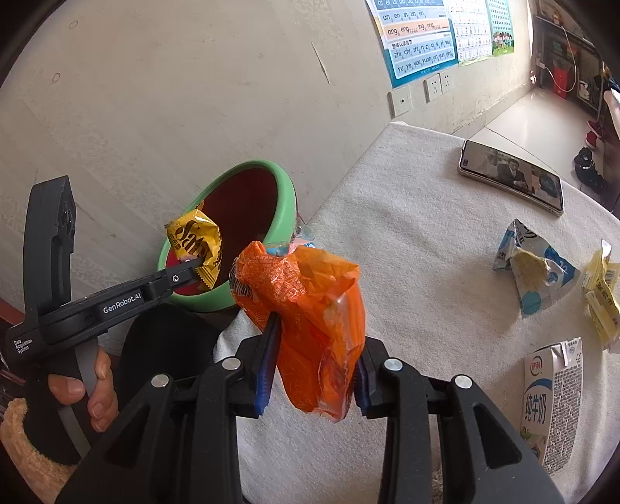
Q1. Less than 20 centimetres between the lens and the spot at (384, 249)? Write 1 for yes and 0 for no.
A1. 0

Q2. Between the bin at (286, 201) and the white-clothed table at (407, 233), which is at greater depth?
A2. the bin

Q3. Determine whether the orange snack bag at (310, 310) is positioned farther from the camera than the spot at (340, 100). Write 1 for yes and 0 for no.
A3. 0

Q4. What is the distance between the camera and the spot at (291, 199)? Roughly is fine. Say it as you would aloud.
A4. twenty-eight centimetres

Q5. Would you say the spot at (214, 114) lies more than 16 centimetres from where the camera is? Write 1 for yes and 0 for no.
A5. 1

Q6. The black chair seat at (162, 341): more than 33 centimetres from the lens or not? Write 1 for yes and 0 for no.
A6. 0

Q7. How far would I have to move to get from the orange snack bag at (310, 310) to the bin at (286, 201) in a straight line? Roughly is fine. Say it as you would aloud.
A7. twenty-one centimetres

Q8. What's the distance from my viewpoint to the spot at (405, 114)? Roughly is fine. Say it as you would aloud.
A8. fifty-nine centimetres

